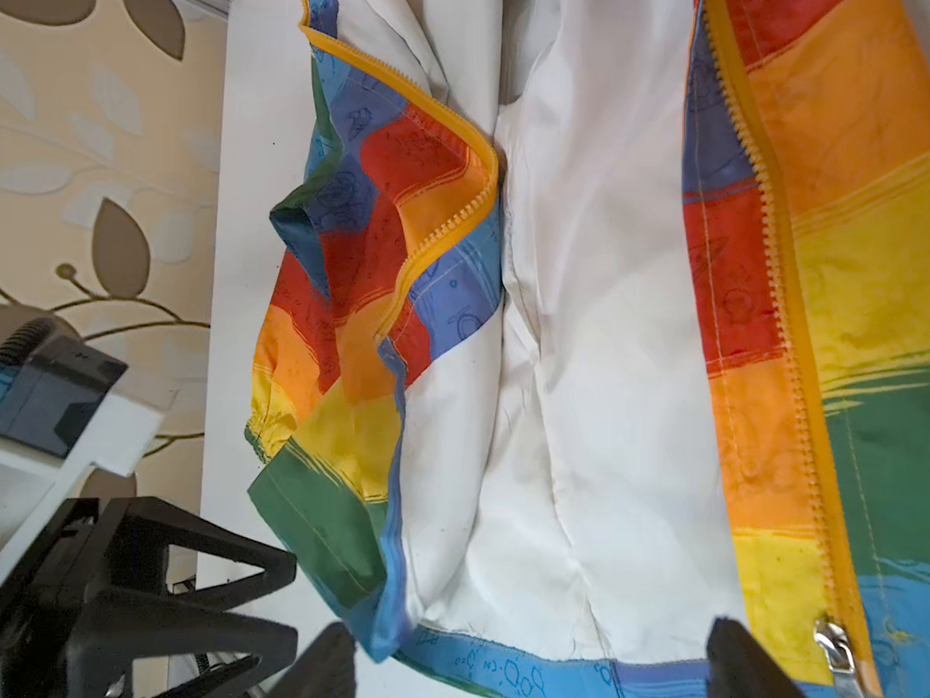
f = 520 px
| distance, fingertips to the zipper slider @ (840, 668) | 136 millimeters |
